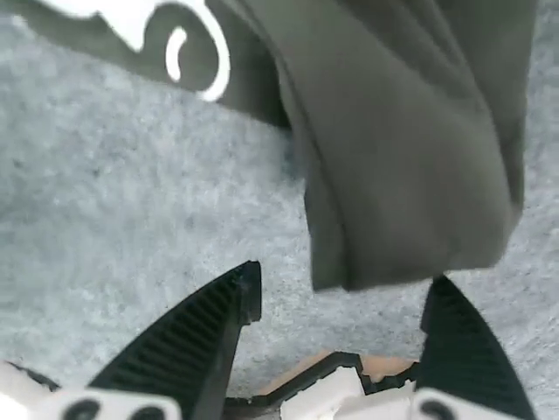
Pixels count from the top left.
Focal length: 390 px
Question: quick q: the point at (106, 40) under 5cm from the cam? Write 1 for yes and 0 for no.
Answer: 0

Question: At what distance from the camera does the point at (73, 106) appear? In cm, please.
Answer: I'd estimate 12.0cm.

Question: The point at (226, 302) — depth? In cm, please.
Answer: Depth: 11.0cm.

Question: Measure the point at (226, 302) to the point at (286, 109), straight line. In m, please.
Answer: That's roughly 0.061m.

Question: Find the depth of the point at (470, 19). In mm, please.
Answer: Somewhere near 113mm.

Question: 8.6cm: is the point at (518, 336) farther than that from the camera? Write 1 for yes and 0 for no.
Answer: 1

